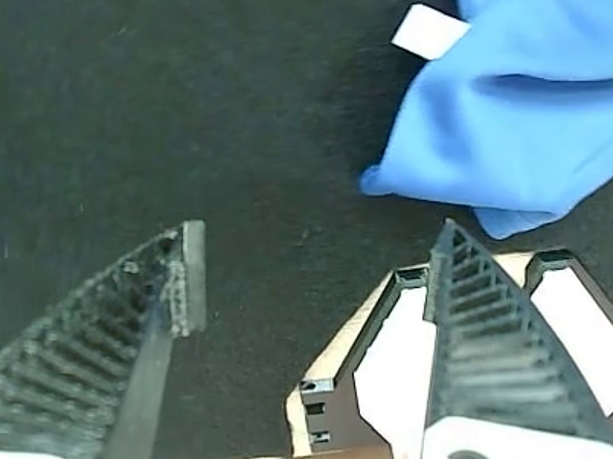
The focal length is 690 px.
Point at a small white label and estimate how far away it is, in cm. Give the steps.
Position in the image: (417, 29)
Opposite edges: (401, 21), (452, 44)
Apparent size = sqrt((452 - 401)^2 + (44 - 21)^2) = 56 px
Real size: about 1.9 cm
Depth = focal length * real size / apparent size = 690 * 1.9 / 56 = 23.4 cm
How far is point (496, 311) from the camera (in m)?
0.103
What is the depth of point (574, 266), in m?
0.279
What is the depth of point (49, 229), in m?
0.268
